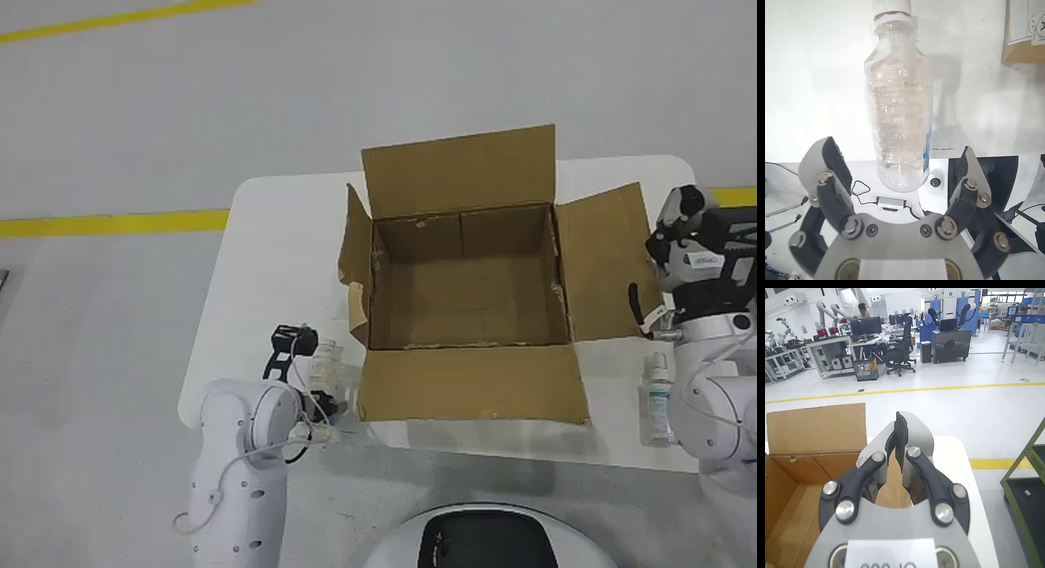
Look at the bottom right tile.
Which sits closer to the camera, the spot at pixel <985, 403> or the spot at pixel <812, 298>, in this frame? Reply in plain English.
The spot at pixel <985, 403> is the nearer one.
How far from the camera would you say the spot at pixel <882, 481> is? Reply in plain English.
The depth is 0.09 metres.
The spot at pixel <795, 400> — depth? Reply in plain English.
About 2.46 metres.
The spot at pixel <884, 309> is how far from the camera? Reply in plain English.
4.69 metres or so.
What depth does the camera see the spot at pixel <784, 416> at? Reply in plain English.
Estimated at 0.33 metres.
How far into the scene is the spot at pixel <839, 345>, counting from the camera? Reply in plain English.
Looks like 3.12 metres.
